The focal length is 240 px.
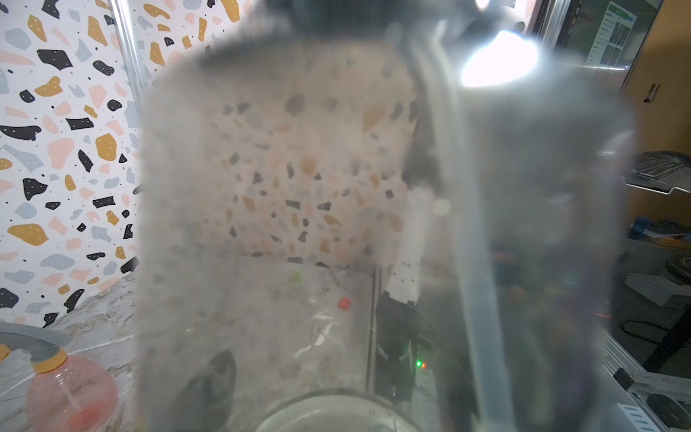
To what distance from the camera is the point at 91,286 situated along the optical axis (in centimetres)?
62.6

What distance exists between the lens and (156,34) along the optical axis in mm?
685

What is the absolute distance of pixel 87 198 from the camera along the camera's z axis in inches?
23.91

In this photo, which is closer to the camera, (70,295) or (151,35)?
(70,295)

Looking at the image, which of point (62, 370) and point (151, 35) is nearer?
point (62, 370)

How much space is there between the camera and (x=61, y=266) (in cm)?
56.2

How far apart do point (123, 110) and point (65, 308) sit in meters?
0.51

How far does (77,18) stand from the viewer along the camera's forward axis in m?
0.57

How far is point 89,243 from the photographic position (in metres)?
0.62

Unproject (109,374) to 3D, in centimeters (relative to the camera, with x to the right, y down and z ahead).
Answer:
(-39.9, 24.9, 39.3)

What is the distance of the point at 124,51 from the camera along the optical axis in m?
0.67

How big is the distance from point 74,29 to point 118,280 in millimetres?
593

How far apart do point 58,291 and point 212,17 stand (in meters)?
0.76

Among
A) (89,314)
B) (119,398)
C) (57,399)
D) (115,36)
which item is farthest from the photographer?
(115,36)

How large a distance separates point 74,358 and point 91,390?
0.171 ft

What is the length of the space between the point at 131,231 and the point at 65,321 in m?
0.26

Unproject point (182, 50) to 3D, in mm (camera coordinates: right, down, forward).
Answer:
(-466, -441, 703)

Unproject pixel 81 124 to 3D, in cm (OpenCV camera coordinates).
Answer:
(-64.2, -20.8, 58.8)

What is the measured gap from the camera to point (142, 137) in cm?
53.0

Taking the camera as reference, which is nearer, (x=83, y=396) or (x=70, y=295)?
(x=83, y=396)

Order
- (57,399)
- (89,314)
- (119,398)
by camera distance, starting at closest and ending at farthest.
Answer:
(57,399) < (119,398) < (89,314)

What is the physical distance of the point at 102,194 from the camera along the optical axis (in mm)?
642

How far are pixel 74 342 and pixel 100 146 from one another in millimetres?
446
